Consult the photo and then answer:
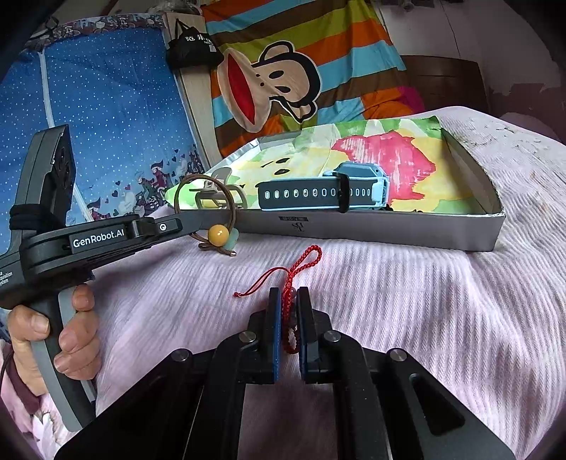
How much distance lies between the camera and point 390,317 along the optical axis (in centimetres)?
9.6

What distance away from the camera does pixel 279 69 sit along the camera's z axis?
1.133m

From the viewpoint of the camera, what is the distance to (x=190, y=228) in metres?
0.166

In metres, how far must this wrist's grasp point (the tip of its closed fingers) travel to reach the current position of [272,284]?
0.015

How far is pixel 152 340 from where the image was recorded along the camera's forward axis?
4.75 inches

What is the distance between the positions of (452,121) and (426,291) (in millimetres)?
351

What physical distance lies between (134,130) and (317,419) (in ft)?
3.629

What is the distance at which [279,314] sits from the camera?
0.097m

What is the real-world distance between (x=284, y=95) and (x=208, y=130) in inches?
21.16

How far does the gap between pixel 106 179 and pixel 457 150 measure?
1037mm

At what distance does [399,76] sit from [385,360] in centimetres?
149.6

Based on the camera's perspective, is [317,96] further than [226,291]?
Yes

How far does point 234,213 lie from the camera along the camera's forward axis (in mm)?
180

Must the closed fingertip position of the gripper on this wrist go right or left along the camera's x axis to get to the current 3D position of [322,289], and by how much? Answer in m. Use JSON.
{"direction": "right", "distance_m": 0.021}

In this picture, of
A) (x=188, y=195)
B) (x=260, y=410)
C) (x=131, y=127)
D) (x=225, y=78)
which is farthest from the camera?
(x=225, y=78)

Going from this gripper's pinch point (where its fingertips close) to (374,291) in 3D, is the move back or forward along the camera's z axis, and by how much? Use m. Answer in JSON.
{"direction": "back", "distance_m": 0.019}

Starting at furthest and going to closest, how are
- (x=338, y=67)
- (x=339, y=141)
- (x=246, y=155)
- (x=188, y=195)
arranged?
(x=338, y=67) > (x=246, y=155) > (x=339, y=141) > (x=188, y=195)

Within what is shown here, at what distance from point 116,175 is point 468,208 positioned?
1.033m

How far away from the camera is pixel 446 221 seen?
11.0 centimetres

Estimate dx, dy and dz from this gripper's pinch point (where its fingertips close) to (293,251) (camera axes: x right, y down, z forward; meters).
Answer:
(0.005, -0.027, 0.032)

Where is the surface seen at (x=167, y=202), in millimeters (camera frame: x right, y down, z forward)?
(-149, -46, 246)

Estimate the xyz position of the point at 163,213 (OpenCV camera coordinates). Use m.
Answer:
(-0.181, -0.037, 0.287)

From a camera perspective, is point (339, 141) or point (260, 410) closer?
point (260, 410)

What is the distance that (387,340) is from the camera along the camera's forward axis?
88 millimetres

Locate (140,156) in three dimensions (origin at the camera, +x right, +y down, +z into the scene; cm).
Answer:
(-64.5, -36.8, 76.7)

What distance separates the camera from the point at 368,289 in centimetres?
11.2

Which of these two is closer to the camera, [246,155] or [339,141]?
[339,141]
